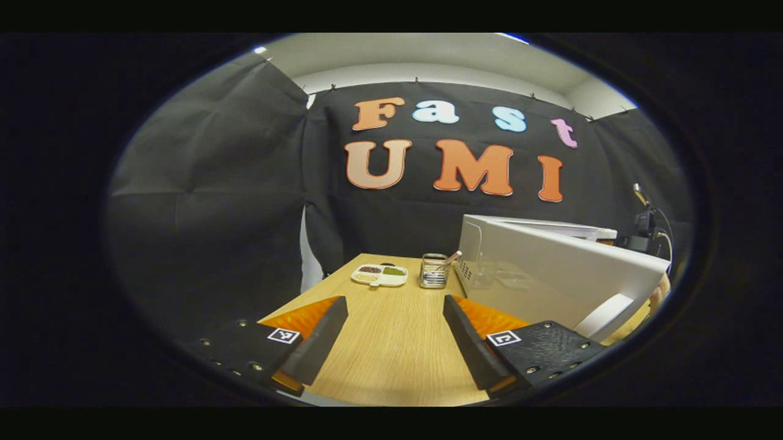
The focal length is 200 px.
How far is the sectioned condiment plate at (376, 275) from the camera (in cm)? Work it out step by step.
True span ≈ 17.2 cm
Edge pixels: (351, 275), (407, 275)
Span in the image = 407 - 351 = 56 px
Depth = focal length × true span / span in the image = 200 × 17.2 / 56 = 61.4 cm
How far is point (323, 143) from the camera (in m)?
0.979
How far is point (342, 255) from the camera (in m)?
1.041
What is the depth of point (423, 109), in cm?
82.5
